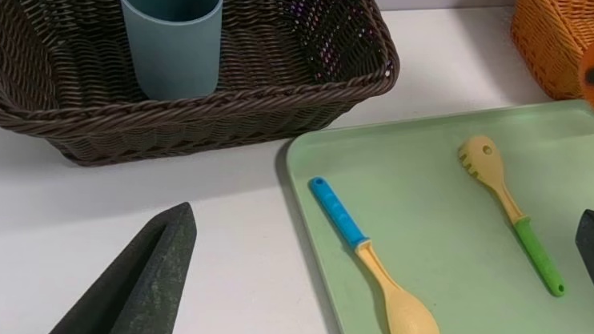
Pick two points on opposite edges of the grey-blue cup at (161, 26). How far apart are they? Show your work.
Physical size ~ 6.8 cm
Edge pixels: (126, 31), (221, 19)
Size in the image = sqrt((221 - 126)**2 + (31 - 19)**2) = 96 px
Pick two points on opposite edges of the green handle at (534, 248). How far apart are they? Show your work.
Physical size ~ 7.8 cm
Edge pixels: (519, 219), (560, 296)
Size in the image = sqrt((560 - 519)**2 + (296 - 219)**2) = 87 px
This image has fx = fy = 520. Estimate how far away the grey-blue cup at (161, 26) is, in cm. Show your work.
Depth = focal length * physical size / size in the image = 520 * 6.8 / 96 = 36.8 cm
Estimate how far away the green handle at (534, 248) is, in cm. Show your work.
Depth = focal length * physical size / size in the image = 520 * 7.8 / 87 = 46.6 cm
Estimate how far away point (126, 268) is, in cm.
9.5
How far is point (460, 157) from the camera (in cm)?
51.0
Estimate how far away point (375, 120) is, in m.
0.518
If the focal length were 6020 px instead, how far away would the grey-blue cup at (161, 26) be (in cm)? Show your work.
Depth = focal length * physical size / size in the image = 6020 * 6.8 / 96 = 426.4 cm
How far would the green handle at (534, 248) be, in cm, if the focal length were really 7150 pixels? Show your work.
Depth = focal length * physical size / size in the image = 7150 * 7.8 / 87 = 641.0 cm
